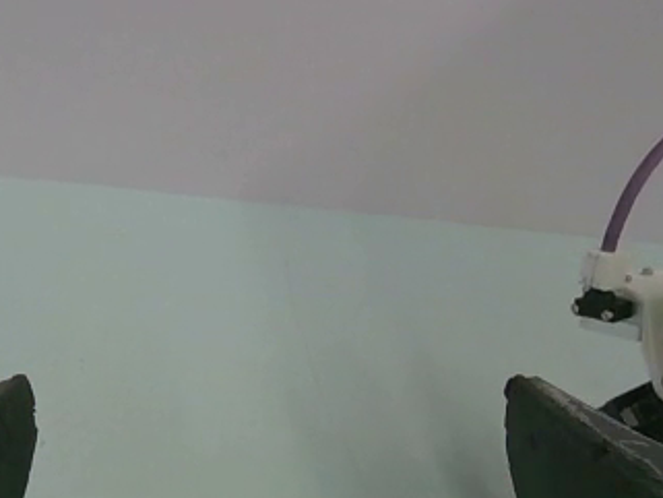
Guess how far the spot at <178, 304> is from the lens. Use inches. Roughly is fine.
Approximately 25in.

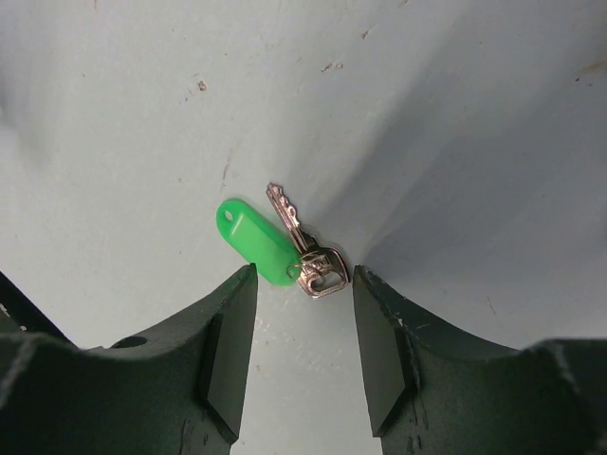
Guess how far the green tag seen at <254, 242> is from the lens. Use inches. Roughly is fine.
Approximately 7in.

